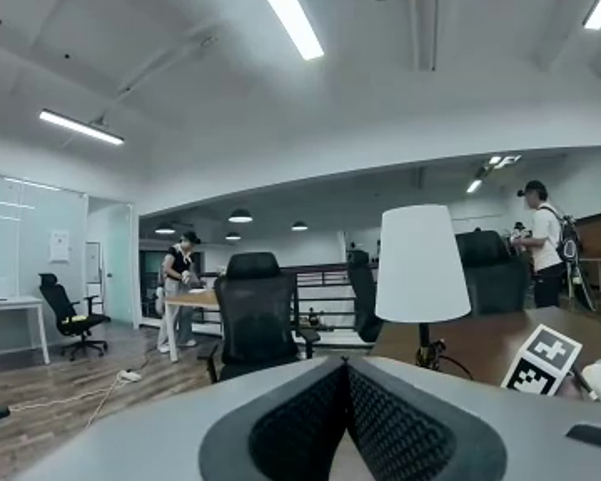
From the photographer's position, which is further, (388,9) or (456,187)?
(456,187)

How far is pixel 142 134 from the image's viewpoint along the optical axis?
4722 millimetres

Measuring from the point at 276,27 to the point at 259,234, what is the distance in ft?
14.851

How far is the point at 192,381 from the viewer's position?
2.379 metres

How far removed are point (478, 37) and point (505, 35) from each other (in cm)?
34.5

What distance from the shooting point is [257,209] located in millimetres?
6181

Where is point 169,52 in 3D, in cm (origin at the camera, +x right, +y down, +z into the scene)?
(-185.1, -244.5, 279.4)

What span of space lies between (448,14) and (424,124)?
131.3cm

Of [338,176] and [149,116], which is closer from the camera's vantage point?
[338,176]

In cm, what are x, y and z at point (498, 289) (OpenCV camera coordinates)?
(92.7, 24.7, 95.4)

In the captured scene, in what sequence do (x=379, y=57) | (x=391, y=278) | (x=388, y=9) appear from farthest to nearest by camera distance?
1. (x=379, y=57)
2. (x=388, y=9)
3. (x=391, y=278)

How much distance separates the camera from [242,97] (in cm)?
384.9

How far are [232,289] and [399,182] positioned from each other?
439.1 cm

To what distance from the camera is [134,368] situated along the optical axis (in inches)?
105.26

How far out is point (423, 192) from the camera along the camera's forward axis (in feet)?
16.050

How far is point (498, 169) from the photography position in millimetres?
4210

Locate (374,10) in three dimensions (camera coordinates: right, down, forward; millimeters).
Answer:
(696, -2529, 2073)

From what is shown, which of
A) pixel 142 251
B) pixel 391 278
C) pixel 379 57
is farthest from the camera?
pixel 142 251

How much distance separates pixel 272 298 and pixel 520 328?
142.4 cm

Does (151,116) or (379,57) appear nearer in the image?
(379,57)

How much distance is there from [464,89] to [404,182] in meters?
2.557

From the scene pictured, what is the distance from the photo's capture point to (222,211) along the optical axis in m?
6.325

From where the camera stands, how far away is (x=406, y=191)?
490.3 centimetres
